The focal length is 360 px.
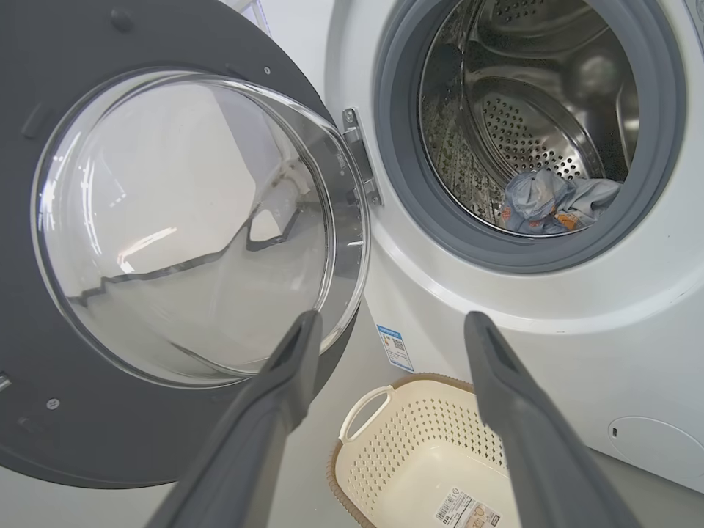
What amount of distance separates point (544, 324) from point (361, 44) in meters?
0.387

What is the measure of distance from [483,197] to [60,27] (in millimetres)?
532

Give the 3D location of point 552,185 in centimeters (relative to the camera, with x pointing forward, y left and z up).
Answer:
(42.3, -24.9, 9.7)

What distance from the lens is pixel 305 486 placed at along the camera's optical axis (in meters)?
0.559

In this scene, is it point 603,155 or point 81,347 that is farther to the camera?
point 603,155

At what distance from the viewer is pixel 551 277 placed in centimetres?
38.2

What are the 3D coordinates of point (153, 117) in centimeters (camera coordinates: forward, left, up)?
(28.4, 15.2, 11.2)

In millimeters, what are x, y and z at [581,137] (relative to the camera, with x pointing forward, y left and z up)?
(541, -369, 204)

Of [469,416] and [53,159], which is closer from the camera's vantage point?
[53,159]

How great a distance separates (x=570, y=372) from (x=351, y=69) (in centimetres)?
44.4

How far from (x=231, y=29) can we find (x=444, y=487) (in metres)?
0.599

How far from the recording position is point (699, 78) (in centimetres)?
21.3

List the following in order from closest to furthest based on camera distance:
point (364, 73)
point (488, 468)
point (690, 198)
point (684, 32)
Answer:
point (684, 32)
point (690, 198)
point (364, 73)
point (488, 468)

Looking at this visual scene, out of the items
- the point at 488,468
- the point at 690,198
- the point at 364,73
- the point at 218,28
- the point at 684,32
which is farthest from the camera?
the point at 488,468

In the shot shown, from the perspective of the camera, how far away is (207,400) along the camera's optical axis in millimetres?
318

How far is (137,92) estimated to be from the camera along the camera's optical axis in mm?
275

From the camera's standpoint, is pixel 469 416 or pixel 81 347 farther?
pixel 469 416

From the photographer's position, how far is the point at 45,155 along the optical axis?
9.32 inches

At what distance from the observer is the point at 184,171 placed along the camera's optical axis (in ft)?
1.004

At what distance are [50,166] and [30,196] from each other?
2.3cm

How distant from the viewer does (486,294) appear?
1.507ft

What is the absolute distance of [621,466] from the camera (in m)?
0.423

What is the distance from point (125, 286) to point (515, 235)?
0.430 meters
